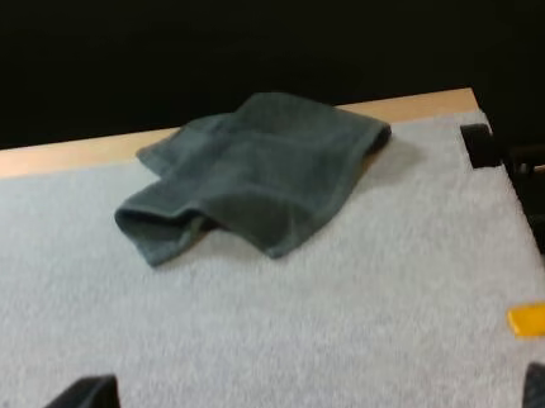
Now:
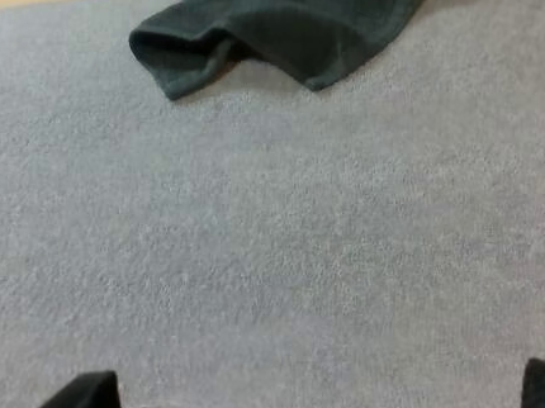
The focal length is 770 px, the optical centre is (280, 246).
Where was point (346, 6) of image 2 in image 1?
[296, 187]
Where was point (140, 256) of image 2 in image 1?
out of view
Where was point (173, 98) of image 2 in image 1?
[153, 265]
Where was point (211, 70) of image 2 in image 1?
[186, 241]
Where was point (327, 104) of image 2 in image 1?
[285, 271]
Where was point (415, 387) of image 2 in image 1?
out of view
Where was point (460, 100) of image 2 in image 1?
[392, 268]
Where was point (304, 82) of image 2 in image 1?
[265, 251]
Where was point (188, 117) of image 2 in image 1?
[168, 283]
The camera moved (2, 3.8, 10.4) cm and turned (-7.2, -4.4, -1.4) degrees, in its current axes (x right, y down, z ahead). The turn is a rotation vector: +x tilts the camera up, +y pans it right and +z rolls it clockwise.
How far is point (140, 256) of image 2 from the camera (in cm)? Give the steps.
Same point in image 1: out of view, so can't triangulate
Estimated depth: about 45.5 cm
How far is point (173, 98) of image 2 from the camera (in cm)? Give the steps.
Same point in image 1: (153, 265)
Lens distortion: small
With the camera's turn undone = (153, 265) rotated by (7.2, 4.4, 1.4) degrees = (213, 166)
Shift in y = 166 - 98 = 68 px
Pixels from centre = 166 - 246 = -80 px
Depth = (focal length * move down - pixels from centre * move ahead) / shift = (770 * 3.8 - (-80) * 10.4) / 68 = (2926 - (-832)) / 68 = 3758 / 68 = 55.3 cm
